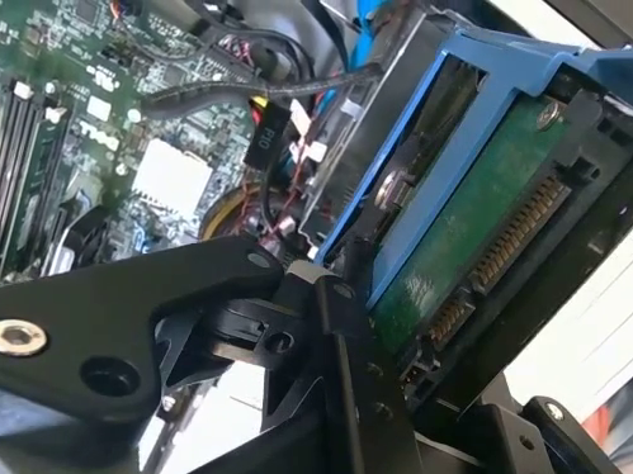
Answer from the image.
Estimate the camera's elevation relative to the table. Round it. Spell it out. fourteen inches
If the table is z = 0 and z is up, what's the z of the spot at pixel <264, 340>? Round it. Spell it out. eleven inches
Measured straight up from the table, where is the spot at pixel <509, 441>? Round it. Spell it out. eleven inches
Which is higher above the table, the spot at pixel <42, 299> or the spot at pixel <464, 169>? the spot at pixel <42, 299>
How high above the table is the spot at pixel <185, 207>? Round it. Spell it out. zero inches
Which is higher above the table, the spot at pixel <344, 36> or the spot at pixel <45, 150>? the spot at pixel <344, 36>
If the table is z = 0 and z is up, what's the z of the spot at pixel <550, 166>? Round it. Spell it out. eleven inches
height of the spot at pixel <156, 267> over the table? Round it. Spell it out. eleven inches
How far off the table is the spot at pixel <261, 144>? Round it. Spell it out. seven inches
